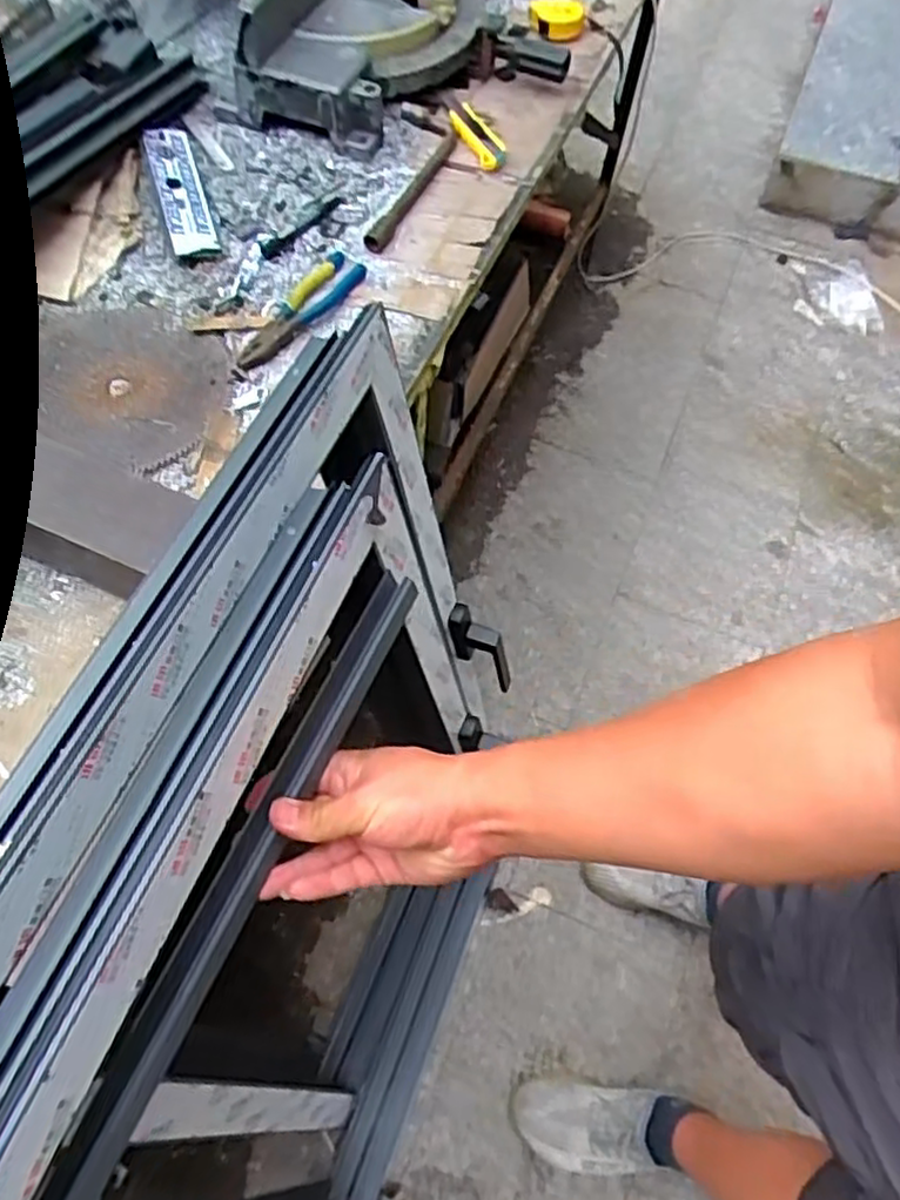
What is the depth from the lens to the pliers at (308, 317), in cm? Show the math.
Opposite edges: (236, 368), (365, 266)
Physical size across the line of sight ≈ 18.6 cm
Size in the image = √((365 − 236)² + (368 − 266)²) = 164 px
Focal length ≈ 800 px
Distance from the camera = focal length × physical size / size in the image = 800 × 18.6 / 164 = 90.7 cm
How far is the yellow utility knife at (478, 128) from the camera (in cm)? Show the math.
Opposite edges: (447, 94), (500, 169)
Physical size across the line of sight ≈ 12.2 cm
Size in the image = √((500 − 447)² + (169 − 94)²) = 92 px
Distance from the camera = focal length × physical size / size in the image = 800 × 12.2 / 92 = 106.1 cm
